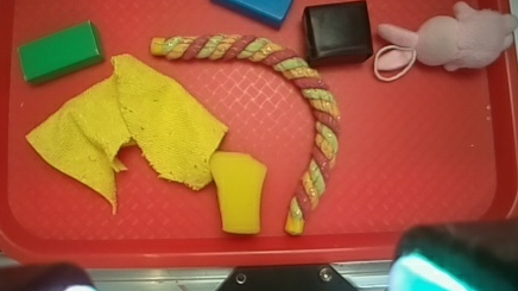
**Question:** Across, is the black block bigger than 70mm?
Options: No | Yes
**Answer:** No

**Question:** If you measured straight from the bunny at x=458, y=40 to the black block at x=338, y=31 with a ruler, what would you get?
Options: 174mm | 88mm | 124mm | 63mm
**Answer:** 88mm

